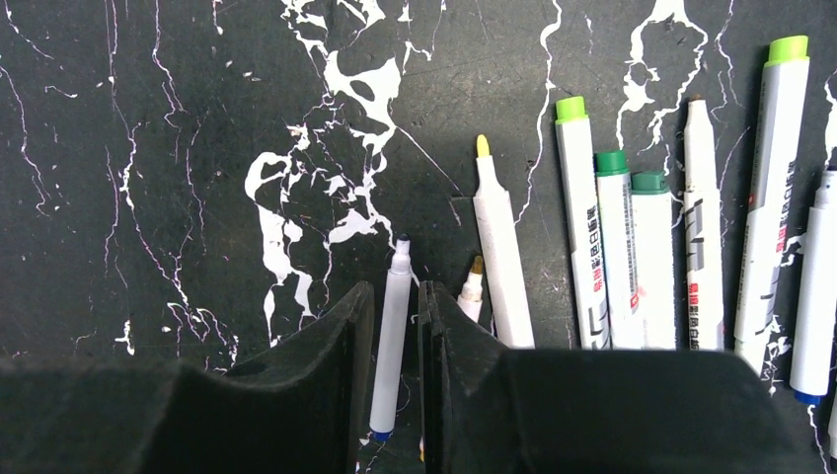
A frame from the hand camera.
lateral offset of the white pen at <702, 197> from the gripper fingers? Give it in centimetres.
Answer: With respect to the gripper tips, the lateral displacement of the white pen at <702, 197> is 10.2 centimeters right.
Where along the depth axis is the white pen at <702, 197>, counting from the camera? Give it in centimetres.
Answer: Relative to the camera, the white pen at <702, 197> sits at a depth of 14.0 centimeters.
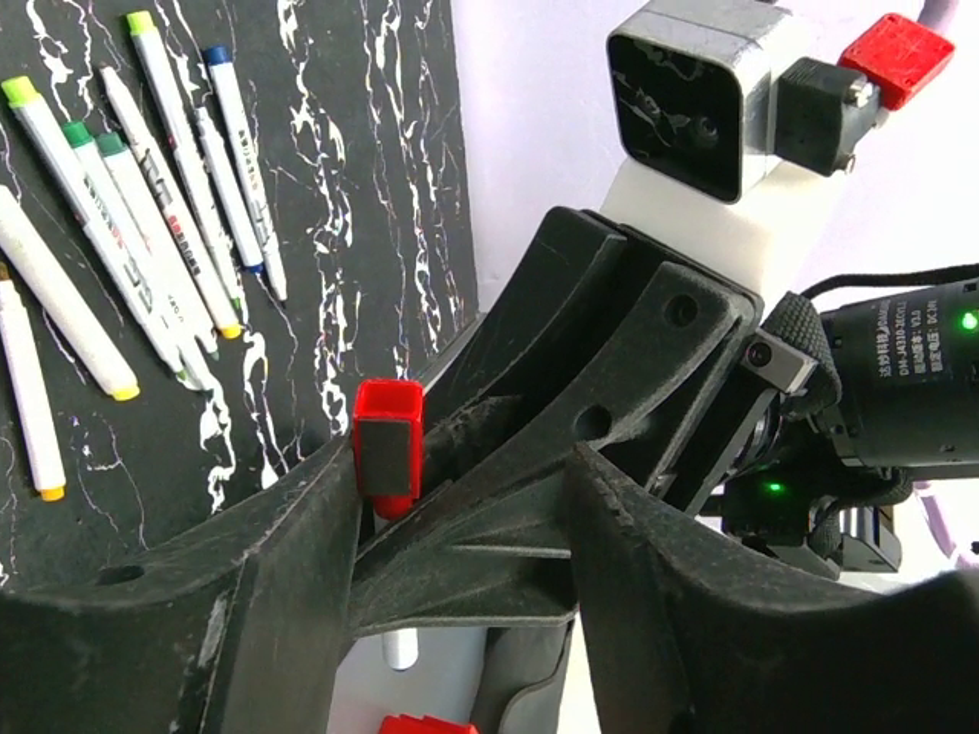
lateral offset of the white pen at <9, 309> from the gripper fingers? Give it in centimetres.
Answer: With respect to the gripper tips, the lateral displacement of the white pen at <9, 309> is 15.7 centimeters left.
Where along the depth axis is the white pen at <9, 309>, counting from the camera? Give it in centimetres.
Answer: Relative to the camera, the white pen at <9, 309> sits at a depth of 22.6 centimeters.
